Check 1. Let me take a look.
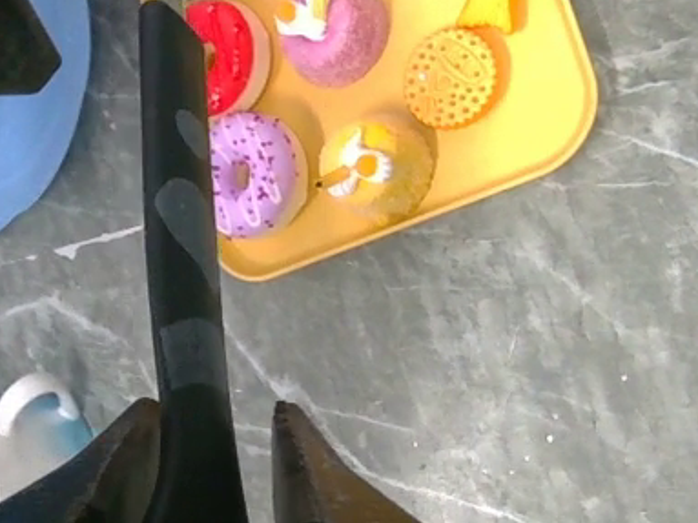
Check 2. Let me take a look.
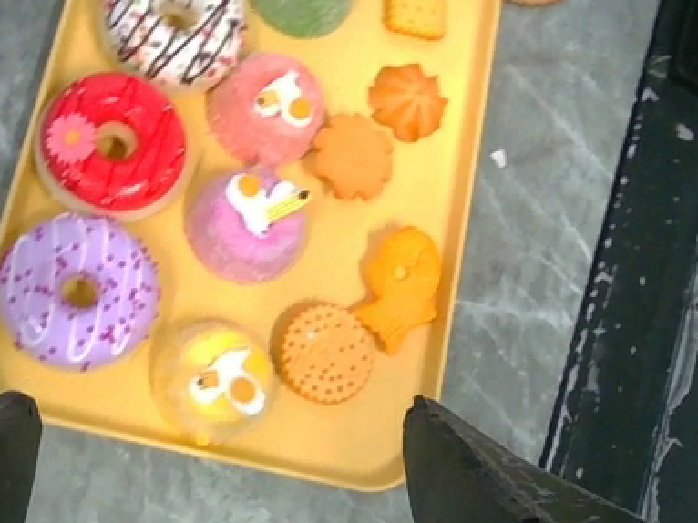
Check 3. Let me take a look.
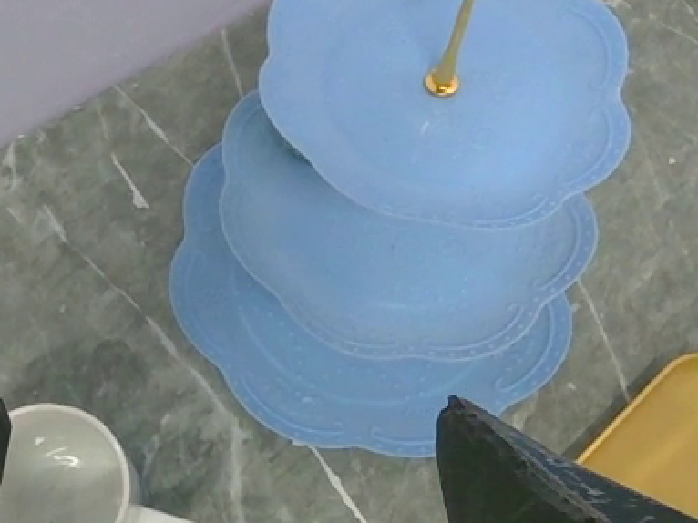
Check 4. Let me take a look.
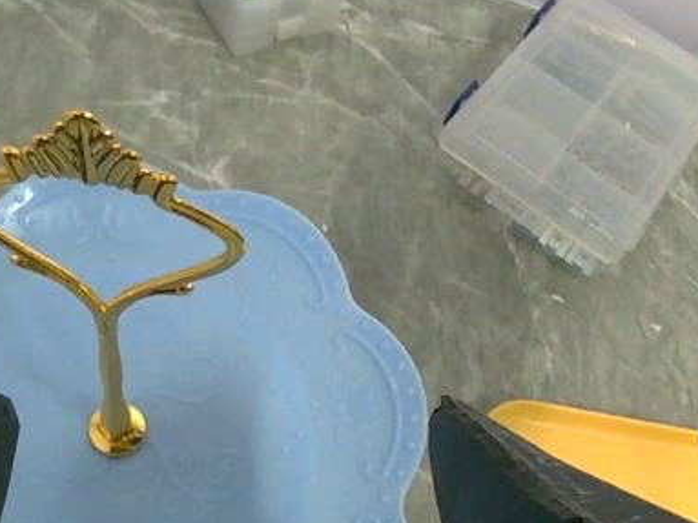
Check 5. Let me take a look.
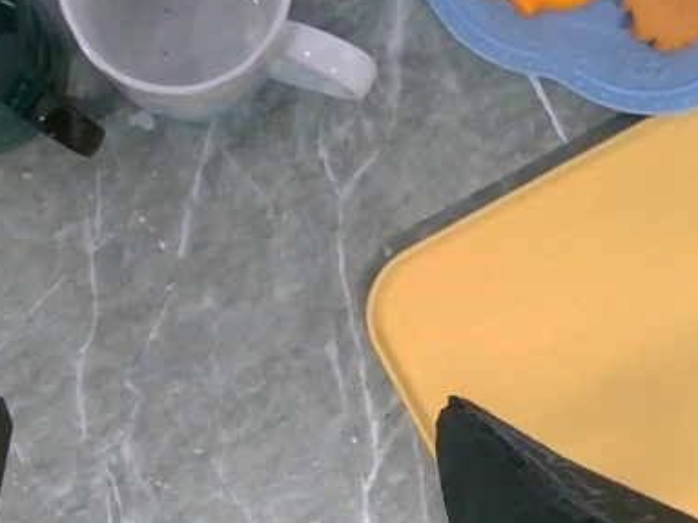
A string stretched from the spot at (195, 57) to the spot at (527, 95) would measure 6.4 inches.
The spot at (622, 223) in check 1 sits 14.6 inches from the camera.
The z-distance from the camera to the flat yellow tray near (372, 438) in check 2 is 15.2 inches.
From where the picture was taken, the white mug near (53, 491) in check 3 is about 16.6 inches away.
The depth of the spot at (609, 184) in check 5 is 16.0 inches.
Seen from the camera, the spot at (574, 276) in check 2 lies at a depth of 18.0 inches.
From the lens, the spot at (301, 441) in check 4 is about 8.0 inches away.
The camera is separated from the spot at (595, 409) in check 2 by 17.4 inches.
